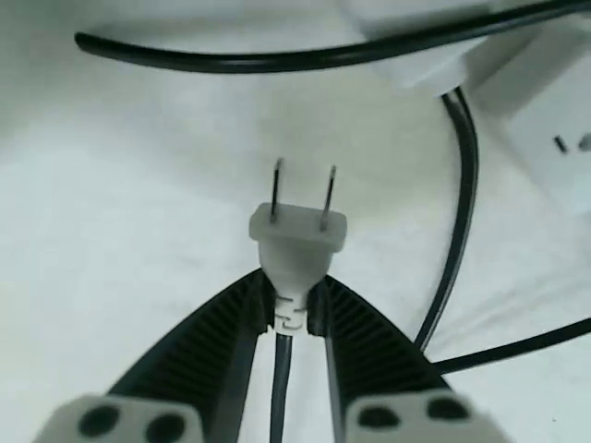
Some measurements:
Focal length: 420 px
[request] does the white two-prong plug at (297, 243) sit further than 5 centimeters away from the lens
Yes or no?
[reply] Yes.
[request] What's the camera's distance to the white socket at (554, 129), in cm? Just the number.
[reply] 11.7
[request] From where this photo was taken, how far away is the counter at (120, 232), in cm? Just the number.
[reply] 14.2
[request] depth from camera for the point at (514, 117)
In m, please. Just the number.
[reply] 0.115
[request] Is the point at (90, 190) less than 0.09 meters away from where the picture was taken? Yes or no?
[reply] No.
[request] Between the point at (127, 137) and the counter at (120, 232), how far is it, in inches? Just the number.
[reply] 1.4
